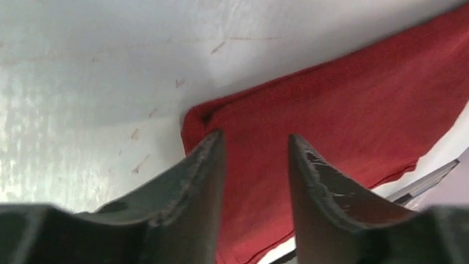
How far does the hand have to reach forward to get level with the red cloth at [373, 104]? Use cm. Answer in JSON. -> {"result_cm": 5.8}
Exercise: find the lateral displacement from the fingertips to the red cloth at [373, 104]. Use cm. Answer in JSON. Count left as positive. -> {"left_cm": -7.7}
